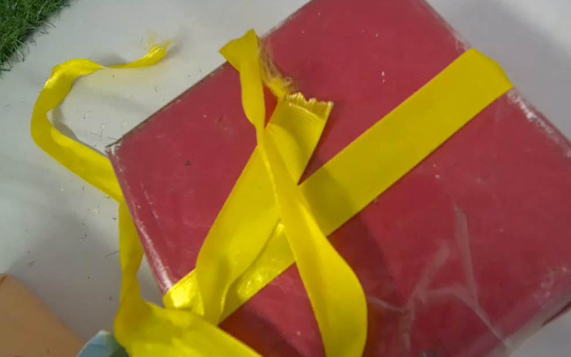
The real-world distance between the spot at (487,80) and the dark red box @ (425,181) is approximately 37 mm.
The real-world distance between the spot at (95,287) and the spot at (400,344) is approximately 191 mm.
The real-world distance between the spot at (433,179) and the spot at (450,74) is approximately 34 mm.
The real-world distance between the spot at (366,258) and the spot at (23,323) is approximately 183 mm.
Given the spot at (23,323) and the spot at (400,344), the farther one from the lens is the spot at (23,323).
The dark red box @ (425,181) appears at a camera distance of 114 mm.
